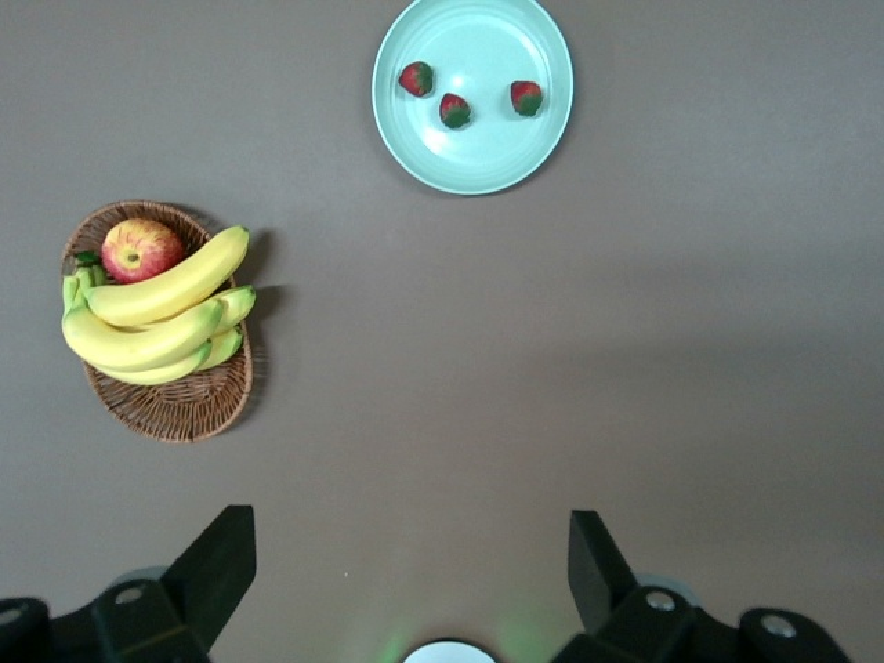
Question: Is the strawberries skinnier than 7.3 cm?
[A] Yes [B] No
Answer: A

Question: i want the plate located at 477,163 where the strawberries located at 415,78 is. how far left/right, up/down and forward/back in camera terms?
[A] right 6 cm, up 7 cm and back 4 cm [B] left 6 cm, up 7 cm and back 4 cm [C] left 6 cm, down 7 cm and back 4 cm [D] right 6 cm, down 7 cm and back 4 cm
Answer: B

